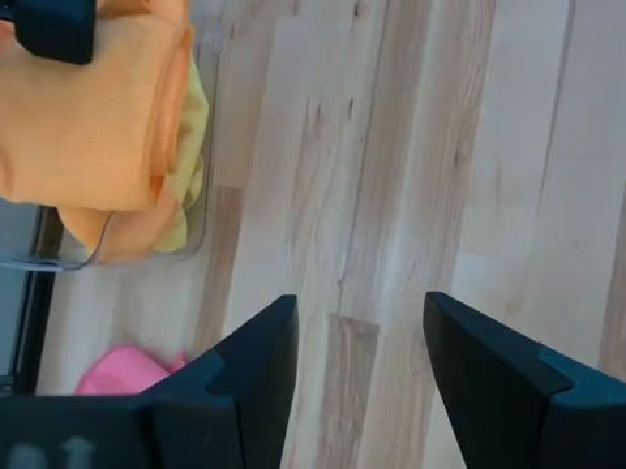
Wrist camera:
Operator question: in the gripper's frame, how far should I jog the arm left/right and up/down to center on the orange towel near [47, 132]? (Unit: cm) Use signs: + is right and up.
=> [-18.7, 2.8]
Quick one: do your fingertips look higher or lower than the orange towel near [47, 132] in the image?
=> lower
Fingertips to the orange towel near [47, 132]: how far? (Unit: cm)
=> 26.2
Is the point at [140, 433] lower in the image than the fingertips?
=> yes
